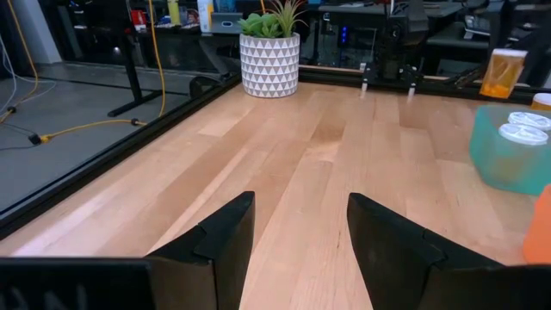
**I need to line up with the white cap at pixel <525, 134>. How far sideways? Use inches. Roughly is fine. Positive means right.**
+11

**How much distance separates the camera from the white cap at pixel <525, 134>? Use inches. Roughly is fine.**
13

